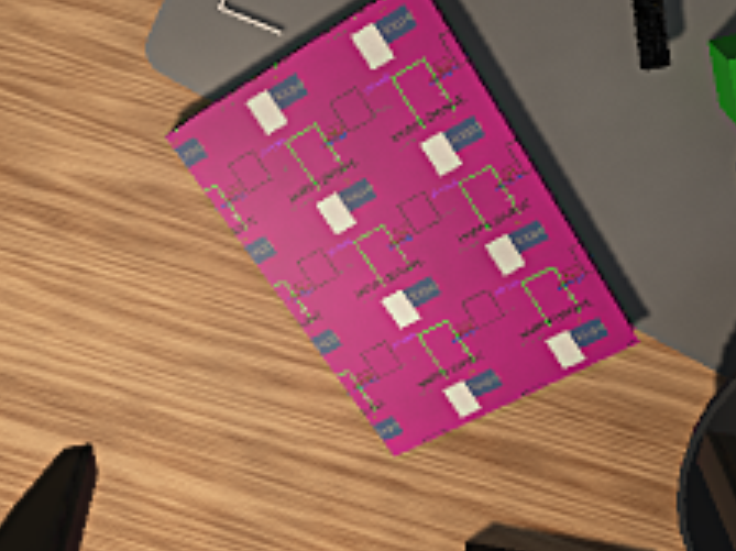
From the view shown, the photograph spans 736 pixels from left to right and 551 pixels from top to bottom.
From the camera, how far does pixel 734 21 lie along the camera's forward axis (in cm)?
37.1

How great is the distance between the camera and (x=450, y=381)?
438mm

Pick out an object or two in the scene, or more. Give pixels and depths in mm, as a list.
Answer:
- book [404,222]: 408 mm

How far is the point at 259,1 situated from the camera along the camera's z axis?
0.39 meters

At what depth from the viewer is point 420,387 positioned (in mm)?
441

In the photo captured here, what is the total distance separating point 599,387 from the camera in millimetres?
447
